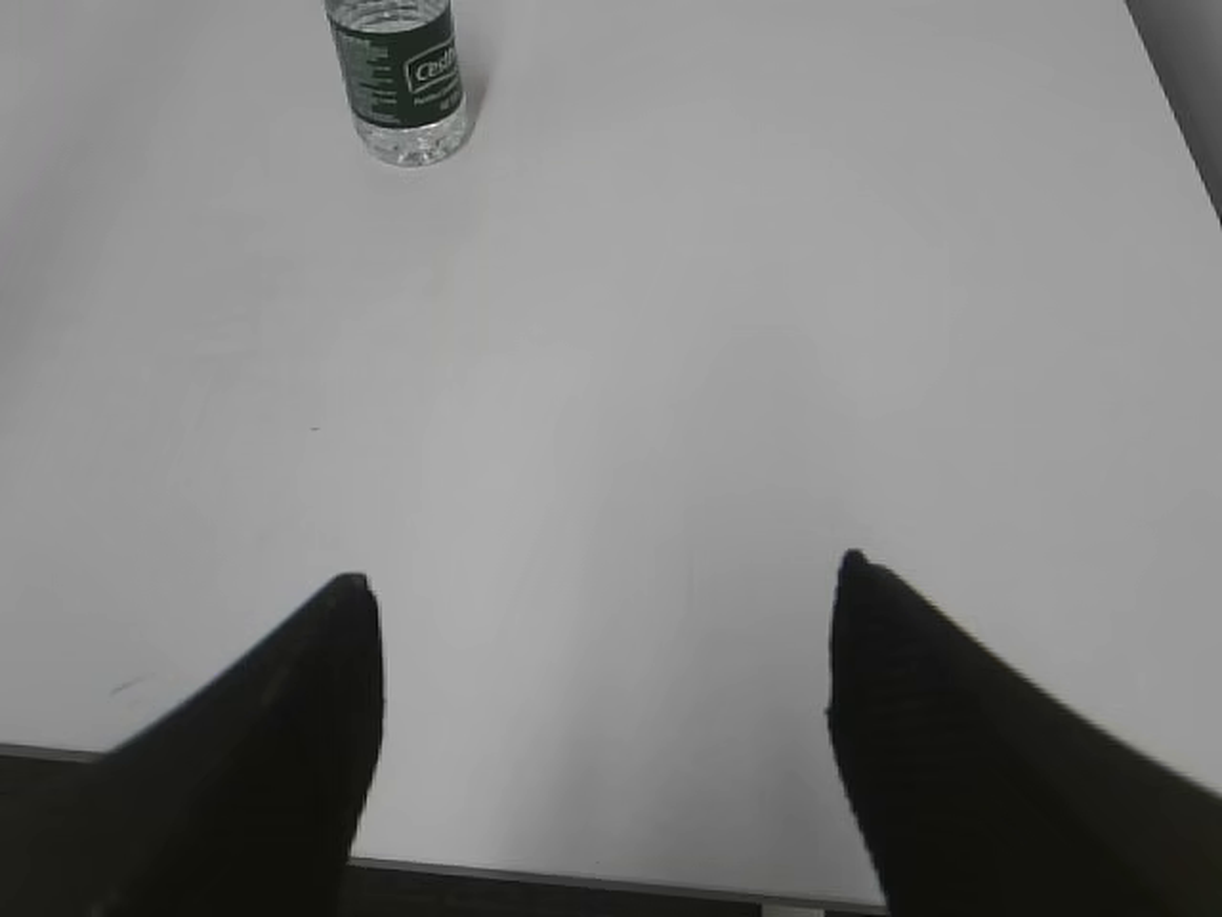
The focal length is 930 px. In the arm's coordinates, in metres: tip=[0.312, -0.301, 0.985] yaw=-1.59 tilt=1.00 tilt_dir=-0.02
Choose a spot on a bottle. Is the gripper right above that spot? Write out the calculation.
Bottle: pixel (400, 75)
Where the gripper would land: (589, 870)
Gap right in the image ≈ -0.094 m
Gap up in the image ≈ 0.351 m
Image right, in the arm's axes = (cos(yaw), sin(yaw)) = (cos(-1.59), sin(-1.59)) = (-0.019, -1.000)
Image up, in the arm's axes = (-sin(yaw), cos(yaw)) = (1.000, -0.019)
Move = gap right × image right + gap up × image up = -0.094 × (-0.019, -1.000) + 0.351 × (1.000, -0.019) = (0.353, 0.087) m
Target = tip + move = (0.312, -0.301) + (0.353, 0.087) = (0.665, -0.214) m
Length of the move = √(0.353² + 0.087²) = 0.364 m
Lined up (within 0.02 m)? 0.364 ≥ 0.02, so no
